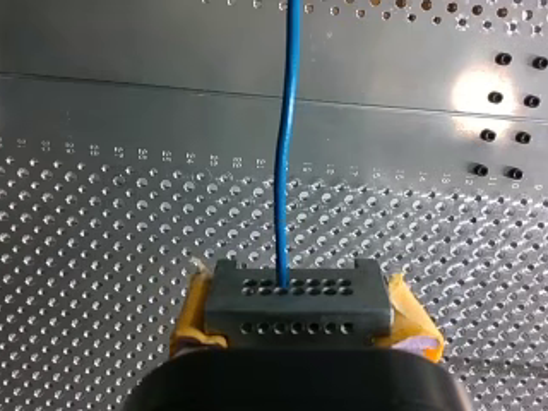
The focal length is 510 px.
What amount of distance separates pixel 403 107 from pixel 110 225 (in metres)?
0.27

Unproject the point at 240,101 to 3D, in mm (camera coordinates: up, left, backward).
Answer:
(85, 27, -427)

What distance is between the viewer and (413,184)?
44.3 centimetres

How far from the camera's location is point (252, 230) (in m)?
0.46

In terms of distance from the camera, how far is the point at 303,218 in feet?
1.50

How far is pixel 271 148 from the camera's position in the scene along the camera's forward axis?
1.433 feet

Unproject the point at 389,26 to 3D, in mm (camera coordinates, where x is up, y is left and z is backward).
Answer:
(140, -91, -408)

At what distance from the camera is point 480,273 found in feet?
1.52

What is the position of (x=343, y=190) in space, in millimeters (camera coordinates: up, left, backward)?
(13, -60, -446)

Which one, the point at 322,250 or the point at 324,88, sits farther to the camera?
the point at 322,250

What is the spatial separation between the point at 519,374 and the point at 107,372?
40.1 cm

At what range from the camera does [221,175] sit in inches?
17.50

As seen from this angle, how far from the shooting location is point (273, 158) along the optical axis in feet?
1.44

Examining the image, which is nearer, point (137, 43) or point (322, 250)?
point (137, 43)

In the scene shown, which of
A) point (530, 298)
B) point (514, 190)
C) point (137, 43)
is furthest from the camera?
point (530, 298)

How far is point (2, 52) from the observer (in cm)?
42.0

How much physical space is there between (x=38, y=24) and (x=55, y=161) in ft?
0.36

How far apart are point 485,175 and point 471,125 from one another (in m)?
0.04

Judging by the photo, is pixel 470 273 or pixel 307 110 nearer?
pixel 307 110

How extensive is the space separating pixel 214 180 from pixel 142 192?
6.3 cm

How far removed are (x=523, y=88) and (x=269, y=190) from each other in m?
0.22

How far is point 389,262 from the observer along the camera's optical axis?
465 millimetres

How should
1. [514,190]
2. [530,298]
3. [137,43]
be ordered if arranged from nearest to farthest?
[137,43] < [514,190] < [530,298]
